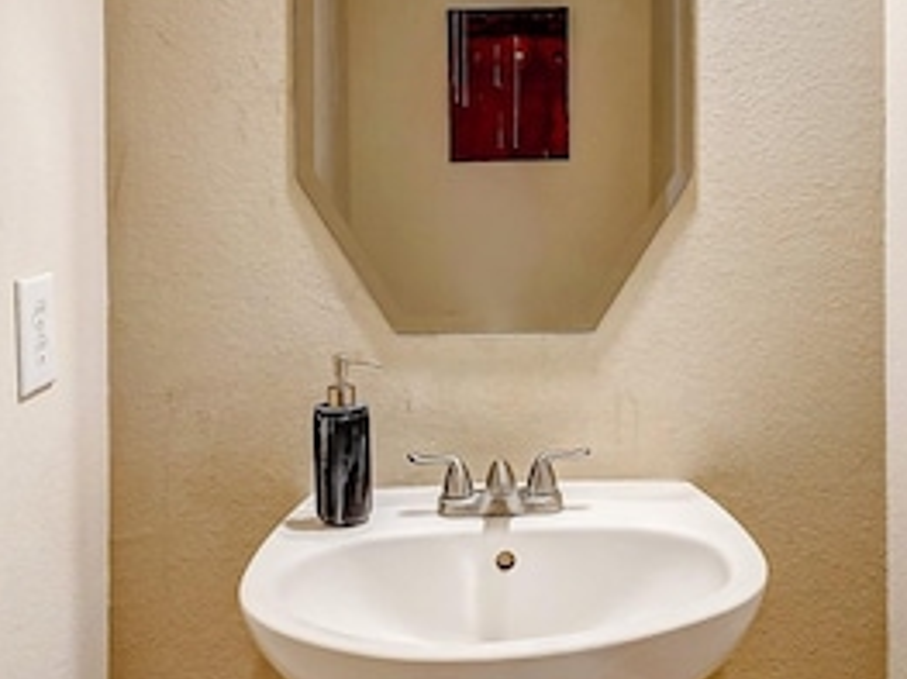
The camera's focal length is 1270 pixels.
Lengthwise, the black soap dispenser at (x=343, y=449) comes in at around 0.2 metres.
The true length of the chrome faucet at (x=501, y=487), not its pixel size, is 0.2 metres.
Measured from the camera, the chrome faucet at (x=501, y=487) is 1.4 metres away.
